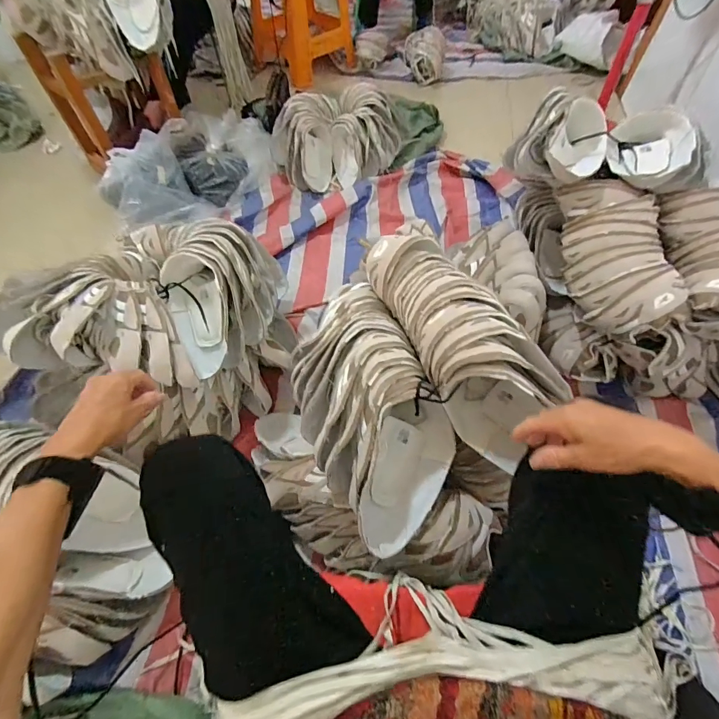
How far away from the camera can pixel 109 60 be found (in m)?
1.08

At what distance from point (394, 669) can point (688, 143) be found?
105.7 cm

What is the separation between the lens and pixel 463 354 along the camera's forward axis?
55.8cm

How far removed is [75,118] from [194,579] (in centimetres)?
148.7

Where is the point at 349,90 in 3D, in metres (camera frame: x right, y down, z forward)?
(-0.035, -0.948, 1.341)

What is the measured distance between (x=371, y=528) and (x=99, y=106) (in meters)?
1.65

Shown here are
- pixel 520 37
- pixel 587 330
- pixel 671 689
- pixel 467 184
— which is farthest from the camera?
pixel 520 37

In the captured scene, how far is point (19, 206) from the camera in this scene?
1381mm

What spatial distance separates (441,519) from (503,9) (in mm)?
2259

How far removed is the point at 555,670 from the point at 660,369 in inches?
25.28

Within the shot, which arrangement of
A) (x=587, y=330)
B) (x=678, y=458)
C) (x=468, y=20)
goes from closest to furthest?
(x=678, y=458)
(x=587, y=330)
(x=468, y=20)

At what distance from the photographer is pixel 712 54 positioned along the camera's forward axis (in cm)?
106.5

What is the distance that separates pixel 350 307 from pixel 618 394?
0.66m

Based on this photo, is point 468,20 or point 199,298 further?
point 468,20

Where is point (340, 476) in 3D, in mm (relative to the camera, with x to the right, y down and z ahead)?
(-31, 192, 621)

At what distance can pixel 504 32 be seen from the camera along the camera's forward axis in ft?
5.73

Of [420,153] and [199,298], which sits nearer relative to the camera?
[199,298]

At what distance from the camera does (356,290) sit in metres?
0.76

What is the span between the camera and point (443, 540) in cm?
57.7

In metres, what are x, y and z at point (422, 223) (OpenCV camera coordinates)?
(0.179, -0.387, 1.083)

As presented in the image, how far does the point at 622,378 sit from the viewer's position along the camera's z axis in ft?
2.82

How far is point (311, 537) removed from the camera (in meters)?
0.67
